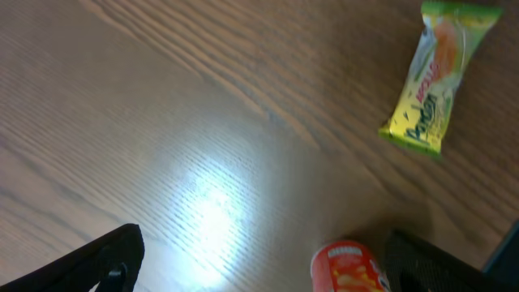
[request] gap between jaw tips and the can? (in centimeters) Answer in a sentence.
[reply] The fingertips are 15.7 centimetres from the can.
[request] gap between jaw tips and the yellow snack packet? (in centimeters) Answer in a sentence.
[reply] The fingertips are 23.3 centimetres from the yellow snack packet.
